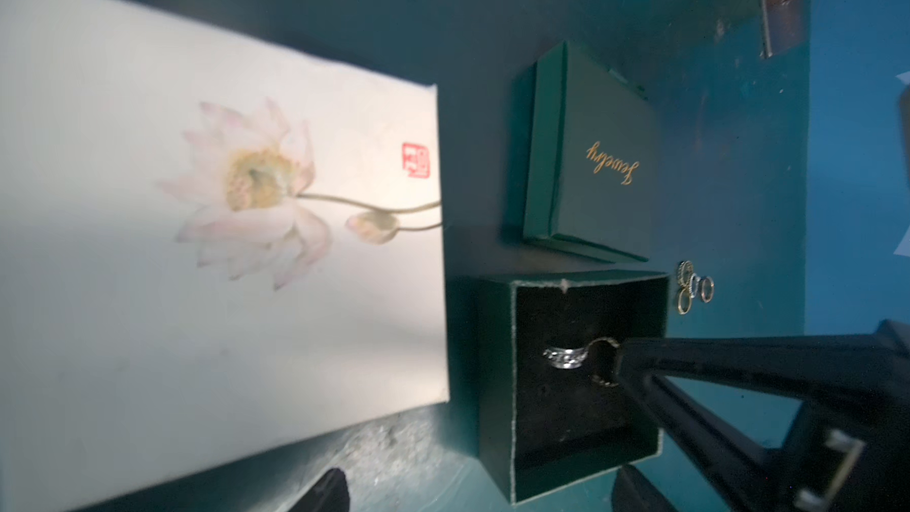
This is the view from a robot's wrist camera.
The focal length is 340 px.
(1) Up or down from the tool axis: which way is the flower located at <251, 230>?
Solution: up
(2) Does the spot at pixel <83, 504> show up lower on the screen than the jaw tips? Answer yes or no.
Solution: yes
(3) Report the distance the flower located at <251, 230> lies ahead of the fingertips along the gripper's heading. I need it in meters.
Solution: 0.011
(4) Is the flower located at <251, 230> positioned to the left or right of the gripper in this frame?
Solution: left
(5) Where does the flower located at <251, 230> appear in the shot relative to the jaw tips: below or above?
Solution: above
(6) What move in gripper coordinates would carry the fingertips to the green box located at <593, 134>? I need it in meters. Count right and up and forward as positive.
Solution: (0.053, 0.070, 0.108)
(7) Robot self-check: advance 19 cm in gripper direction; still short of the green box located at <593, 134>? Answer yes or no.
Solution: no
